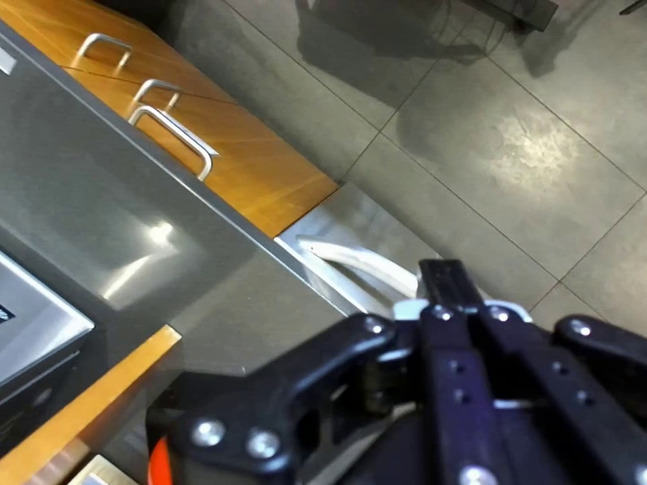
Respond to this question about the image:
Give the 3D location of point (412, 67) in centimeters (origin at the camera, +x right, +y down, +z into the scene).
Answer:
(21.8, -43.1, 120.2)

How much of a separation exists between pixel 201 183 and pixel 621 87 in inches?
43.50

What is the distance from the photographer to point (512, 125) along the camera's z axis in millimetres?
1197

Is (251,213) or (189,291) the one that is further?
(251,213)

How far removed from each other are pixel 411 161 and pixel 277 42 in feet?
1.468

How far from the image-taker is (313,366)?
0.104 meters

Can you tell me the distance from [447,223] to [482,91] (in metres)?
0.337

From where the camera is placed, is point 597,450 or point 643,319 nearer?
point 597,450

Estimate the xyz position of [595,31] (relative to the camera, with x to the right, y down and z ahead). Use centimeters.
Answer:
(63.7, -49.4, 112.1)

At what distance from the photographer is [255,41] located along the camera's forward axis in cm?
125.3

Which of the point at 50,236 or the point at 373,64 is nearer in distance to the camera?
the point at 50,236

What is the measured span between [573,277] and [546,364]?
1.302 m

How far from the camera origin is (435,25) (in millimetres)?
1174

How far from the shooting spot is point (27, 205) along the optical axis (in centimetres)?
48.3

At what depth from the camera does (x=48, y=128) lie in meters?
0.463

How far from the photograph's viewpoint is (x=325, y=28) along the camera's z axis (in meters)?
1.216

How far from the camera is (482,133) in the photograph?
1212 millimetres
